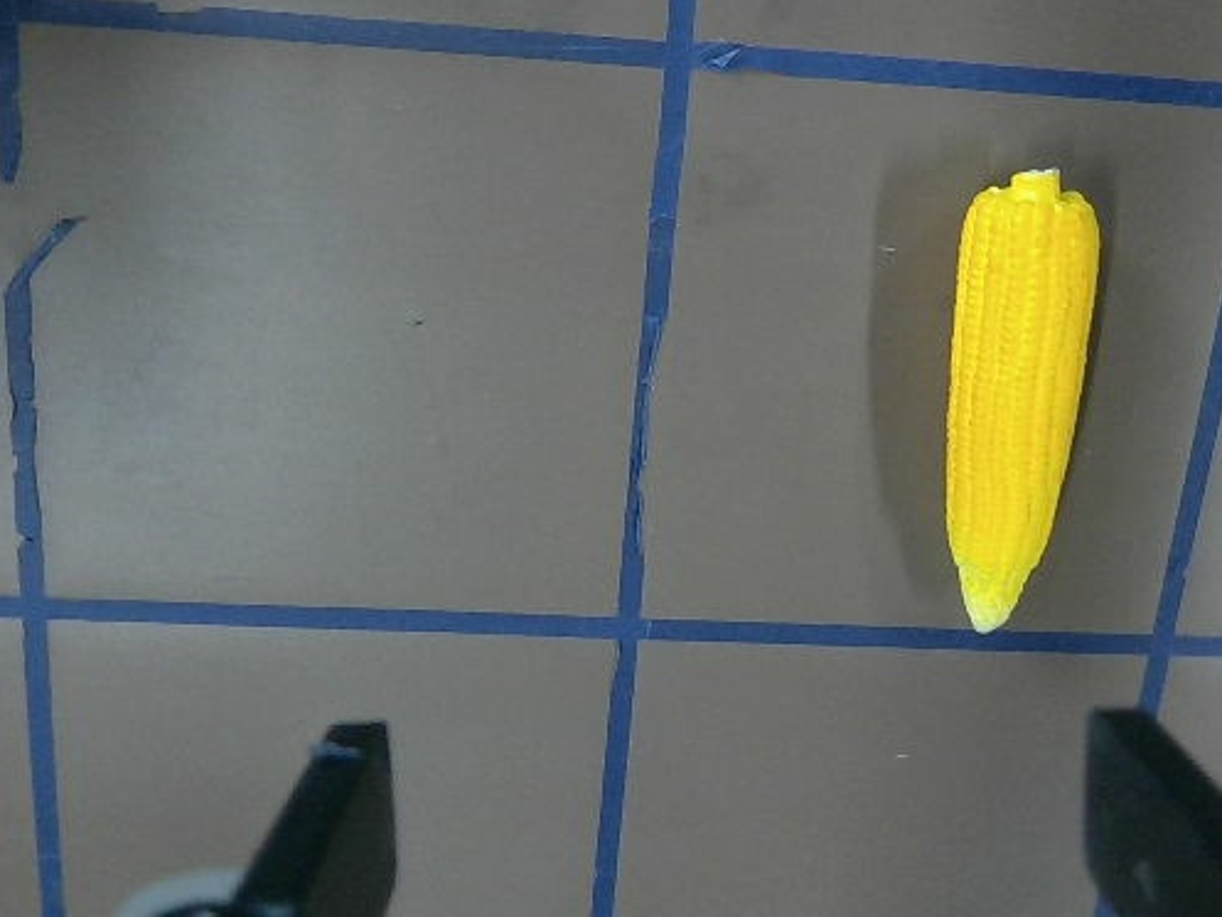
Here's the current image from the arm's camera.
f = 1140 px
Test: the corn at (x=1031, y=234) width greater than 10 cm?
no
